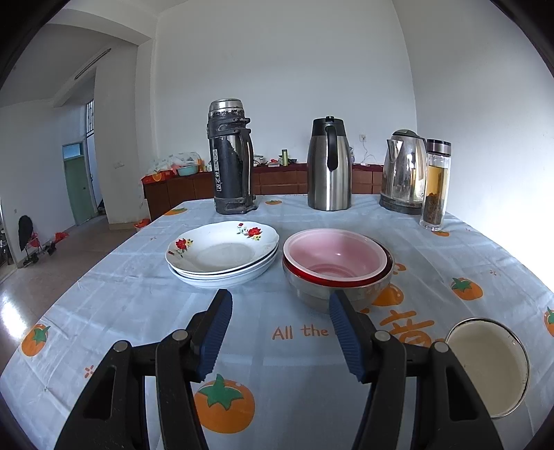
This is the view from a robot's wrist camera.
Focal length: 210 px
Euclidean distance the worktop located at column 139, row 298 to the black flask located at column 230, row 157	16.4 inches
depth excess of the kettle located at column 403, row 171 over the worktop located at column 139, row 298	10.4 inches
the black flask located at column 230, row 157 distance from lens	20.8 inches
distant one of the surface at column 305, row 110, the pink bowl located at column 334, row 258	the surface at column 305, row 110
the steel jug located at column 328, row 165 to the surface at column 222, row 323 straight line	18.8 inches
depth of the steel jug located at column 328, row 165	19.4 inches
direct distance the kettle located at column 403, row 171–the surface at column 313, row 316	20.4 inches
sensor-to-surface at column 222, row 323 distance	3.9 inches
